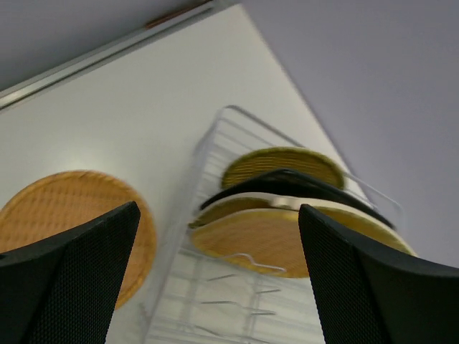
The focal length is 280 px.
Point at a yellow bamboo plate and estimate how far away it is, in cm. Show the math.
Pixel: (311, 163)
Edges: (228, 167), (340, 168)
Size in the image = √((340 - 228)² + (168 - 167)²) = 112 px
Real size ≈ 14.2 cm
Distance = focal length · real size / size in the image = 280 · 14.2 / 112 = 35.5 cm
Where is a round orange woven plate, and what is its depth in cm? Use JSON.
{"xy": [61, 201], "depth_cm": 33.6}
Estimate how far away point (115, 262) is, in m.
0.12
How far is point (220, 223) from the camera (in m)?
0.31
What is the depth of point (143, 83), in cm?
43.2
